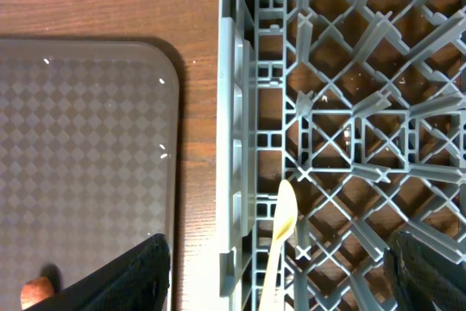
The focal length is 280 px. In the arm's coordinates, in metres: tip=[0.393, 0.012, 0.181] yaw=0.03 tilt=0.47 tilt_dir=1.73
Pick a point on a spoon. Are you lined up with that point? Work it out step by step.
Spoon: pixel (286, 202)
Going straight down, the gripper lands at: (285, 200)
Error right in the picture ≈ 0.001 m
Error up in the picture ≈ -0.002 m
Picture right, in the arm's axes = (cos(yaw), sin(yaw)) = (cos(0.03), sin(0.03)) = (1.000, 0.030)
Picture up, in the arm's axes = (-sin(yaw), cos(yaw)) = (-0.030, 1.000)
Move = error right · picture right + error up · picture up = 0.001 · (1.000, 0.030) + (-0.002) · (-0.030, 1.000) = (0.001, -0.002) m
New position = tip + move = (0.393, 0.012) + (0.001, -0.002) = (0.394, 0.010) m
Length of the move = √(0.001² + (-0.002)²) = 0.002 m
Lined up (within 0.02 m)? 0.002 < 0.02, so yes
